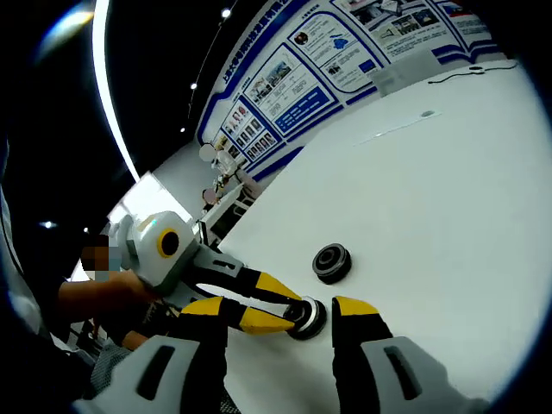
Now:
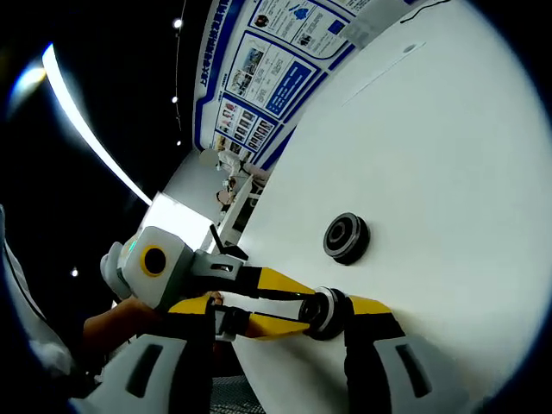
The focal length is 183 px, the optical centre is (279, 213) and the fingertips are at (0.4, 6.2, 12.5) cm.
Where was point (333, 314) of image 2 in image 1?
[314, 319]
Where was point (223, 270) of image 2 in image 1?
[225, 267]
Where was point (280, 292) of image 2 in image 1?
[274, 294]
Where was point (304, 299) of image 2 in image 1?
[289, 304]
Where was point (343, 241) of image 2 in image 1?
[330, 264]
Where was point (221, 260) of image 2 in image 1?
[224, 258]
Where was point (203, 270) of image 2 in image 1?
[205, 263]
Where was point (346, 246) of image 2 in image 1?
[331, 269]
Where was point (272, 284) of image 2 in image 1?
[269, 286]
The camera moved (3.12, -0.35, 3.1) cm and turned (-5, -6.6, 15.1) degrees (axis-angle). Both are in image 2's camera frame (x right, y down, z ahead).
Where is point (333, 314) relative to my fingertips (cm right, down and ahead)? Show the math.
In image 1: (314, 319)
Lens distortion: large, but it has little effect on this depth
Corrected for the turn = (314, 319) rotated by (5, 6.6, -15.1) degrees = (359, 287)
Disparity in y = 287 - 314 = -27 px
Pixels from centre = 287 - 213 = 74 px
Depth = (focal length × move down - pixels from centre × move ahead) / disparity = (183 × (-0.35) - 74 × 3.1) / (-27) = (-64.05 - 229.4) / (-27) = -293.45 / (-27) = 10.9 cm
Right of the camera ≈ 3.7 cm
Down from the camera ≈ 7.0 cm
Offset = (right, down, depth) - fingertips = (3.7, 7.0, 10.9) - (0.4, 6.2, 12.5) = (3.3, 0.8, -1.6) cm
Between the fingers? maybe
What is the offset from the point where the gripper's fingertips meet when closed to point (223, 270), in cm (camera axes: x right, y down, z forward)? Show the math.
In image 1: (225, 267)
Lens distortion: small
Corrected for the turn = (225, 267) rotated by (5, 6.6, -15.1) degrees = (261, 258)
Disparity in x = 261 - 223 = 38 px
Pixels from centre = 261 - 279 = -18 px
Depth = (focal length × move right - pixels from centre × move ahead) / disparity = (183 × 3.12 - (-18) × 3.1) / 38 = (570.96 - (-55.8)) / 38 = 626.76 / 38 = 16.5 cm
Right of the camera ≈ -5.4 cm
Down from the camera ≈ 5.5 cm
Offset = (right, down, depth) - fingertips = (-5.4, 5.5, 16.5) - (0.4, 6.2, 12.5) = (-5.8, -0.7, 4.0) cm
Between the fingers? no
